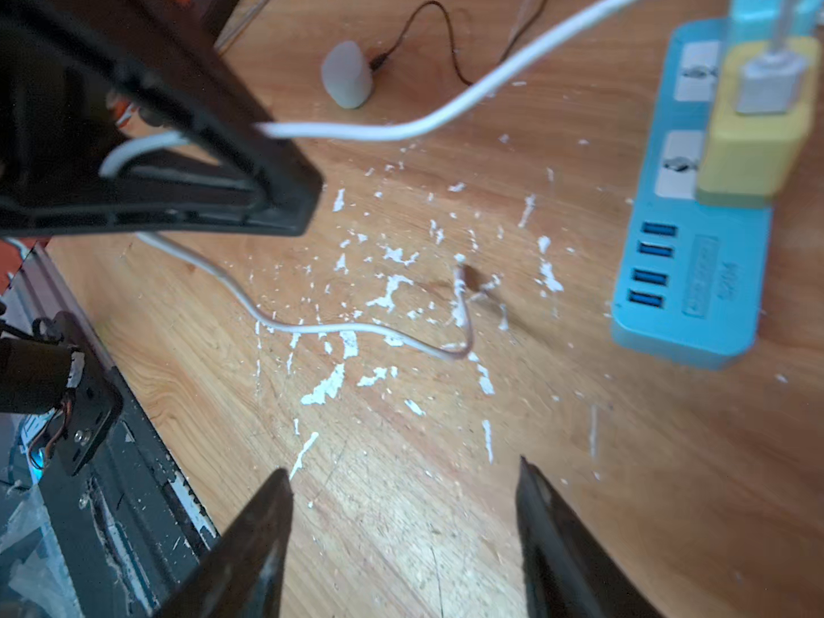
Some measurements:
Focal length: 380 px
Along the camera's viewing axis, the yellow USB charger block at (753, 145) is 5.1 inches out.
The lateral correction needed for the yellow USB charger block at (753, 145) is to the right.
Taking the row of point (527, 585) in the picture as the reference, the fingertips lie above it.
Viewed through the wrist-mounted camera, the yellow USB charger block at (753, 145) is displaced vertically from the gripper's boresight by 2.6 inches up.
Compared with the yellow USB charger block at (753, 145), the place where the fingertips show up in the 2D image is lower.
